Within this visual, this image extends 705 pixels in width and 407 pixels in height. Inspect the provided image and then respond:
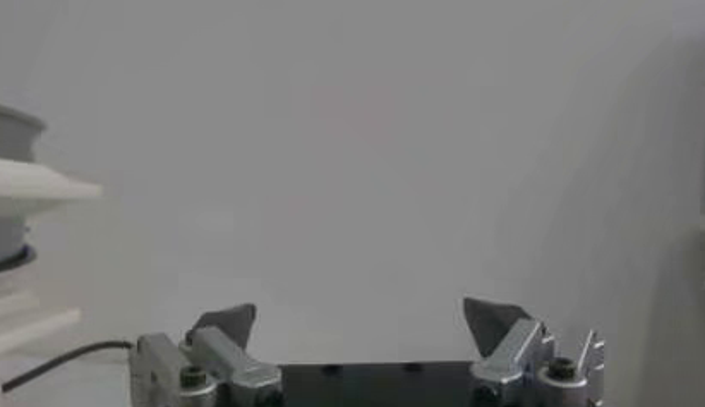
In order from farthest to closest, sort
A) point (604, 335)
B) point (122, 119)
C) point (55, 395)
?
point (604, 335)
point (122, 119)
point (55, 395)

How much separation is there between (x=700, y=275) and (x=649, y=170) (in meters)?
0.141

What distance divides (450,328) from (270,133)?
0.294 m

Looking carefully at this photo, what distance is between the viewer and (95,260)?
59.4 cm

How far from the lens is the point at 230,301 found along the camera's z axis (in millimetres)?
610

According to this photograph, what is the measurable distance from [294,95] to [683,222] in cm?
48.3

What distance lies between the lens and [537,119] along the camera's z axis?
651 millimetres

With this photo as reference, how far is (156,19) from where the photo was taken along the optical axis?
59.6 cm

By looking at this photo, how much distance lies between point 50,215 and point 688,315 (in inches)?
28.80

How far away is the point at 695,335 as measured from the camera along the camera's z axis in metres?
0.681

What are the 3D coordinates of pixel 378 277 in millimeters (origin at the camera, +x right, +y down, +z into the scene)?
(28, 81, 629)

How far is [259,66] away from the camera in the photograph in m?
0.609

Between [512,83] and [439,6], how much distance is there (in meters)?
0.120

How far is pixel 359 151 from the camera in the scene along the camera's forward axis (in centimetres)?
62.5

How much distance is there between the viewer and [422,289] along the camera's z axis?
63.6 centimetres

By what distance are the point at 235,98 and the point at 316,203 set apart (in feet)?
0.466

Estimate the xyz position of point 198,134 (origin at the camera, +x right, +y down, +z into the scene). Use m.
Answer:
(-0.165, -0.073, 0.604)

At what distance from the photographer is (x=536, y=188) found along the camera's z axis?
653 millimetres

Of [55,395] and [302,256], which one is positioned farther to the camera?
[302,256]

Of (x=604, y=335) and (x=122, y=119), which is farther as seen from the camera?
(x=604, y=335)

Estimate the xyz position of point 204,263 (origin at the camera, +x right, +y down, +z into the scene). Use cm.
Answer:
(-15.7, 6.3, 60.7)

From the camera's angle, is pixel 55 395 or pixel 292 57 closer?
pixel 55 395

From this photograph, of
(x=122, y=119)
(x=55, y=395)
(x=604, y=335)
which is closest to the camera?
(x=55, y=395)
